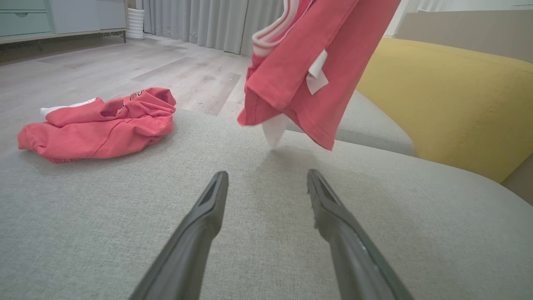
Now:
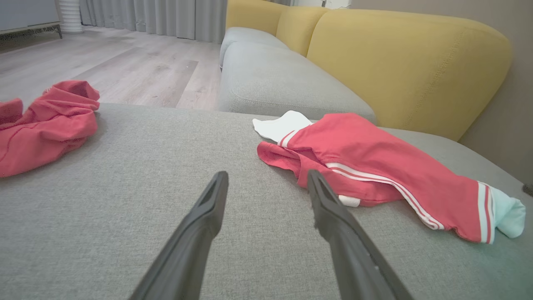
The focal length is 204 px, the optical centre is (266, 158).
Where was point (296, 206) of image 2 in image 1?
hidden
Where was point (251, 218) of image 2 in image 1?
[297, 224]
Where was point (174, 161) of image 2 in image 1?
[233, 165]
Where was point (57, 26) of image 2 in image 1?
[123, 32]
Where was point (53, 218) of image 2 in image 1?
[140, 197]
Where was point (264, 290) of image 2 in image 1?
[307, 286]
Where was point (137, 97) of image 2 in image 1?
[184, 102]
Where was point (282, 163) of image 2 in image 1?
hidden
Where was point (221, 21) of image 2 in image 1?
hidden
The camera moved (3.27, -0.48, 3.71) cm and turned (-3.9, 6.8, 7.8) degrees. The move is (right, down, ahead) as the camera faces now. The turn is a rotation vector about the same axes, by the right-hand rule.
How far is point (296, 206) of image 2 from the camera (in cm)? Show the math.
Match in image 1: hidden, so can't triangulate
Estimated depth ≈ 23.6 cm
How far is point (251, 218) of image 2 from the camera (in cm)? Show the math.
Match in image 1: (297, 224)
Lens distortion: small
With the camera's turn undone = (297, 224) rotated by (3.9, -6.8, -7.8) degrees = (280, 205)
Parallax in x = 280 − 251 = 29 px
Pixels from centre = 280 − 266 = 14 px
Depth = (focal length × move right − pixels from centre × move ahead) / parallax = (204 × 3.27 − 14 × 3.71) / 29 = (667.08 − 51.94) / 29 = 615.14 / 29 = 21.2 cm
